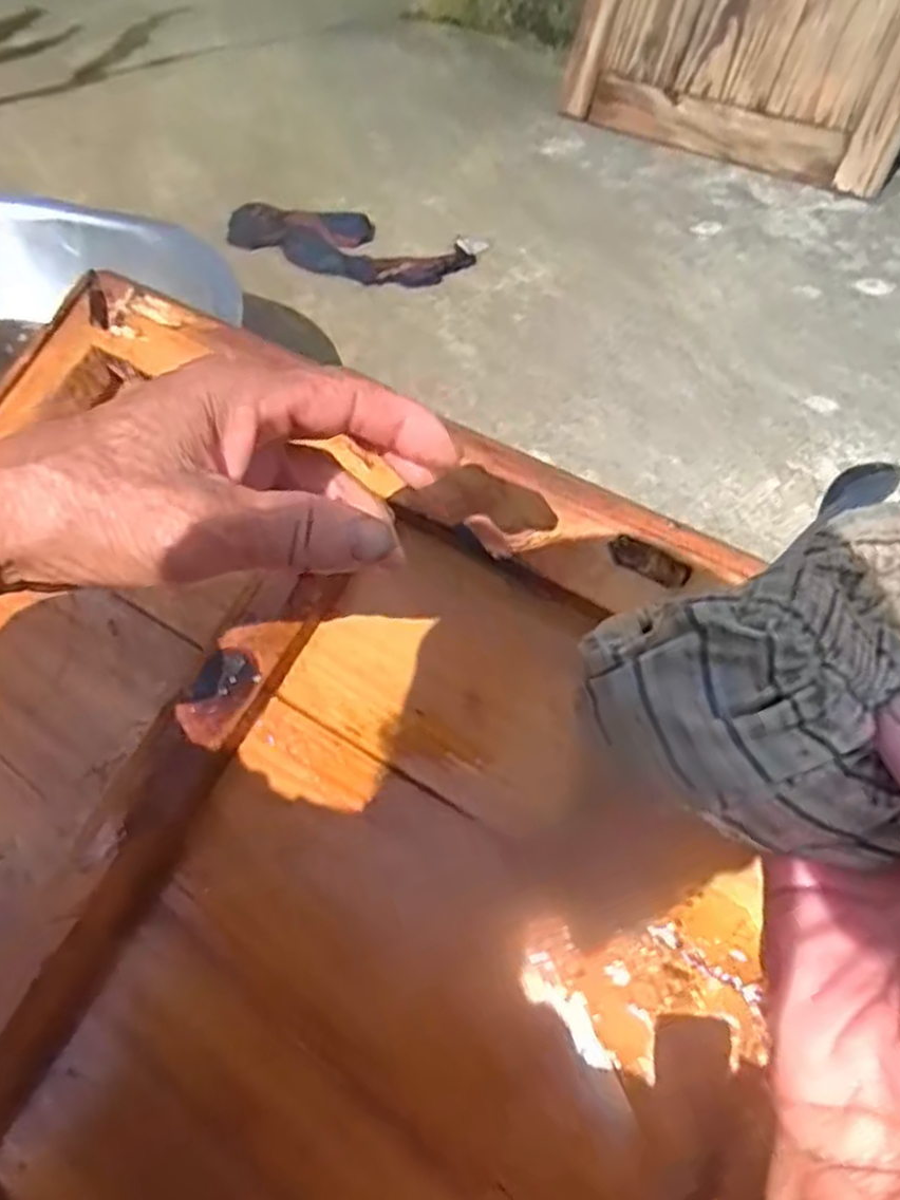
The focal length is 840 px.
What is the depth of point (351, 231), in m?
0.988
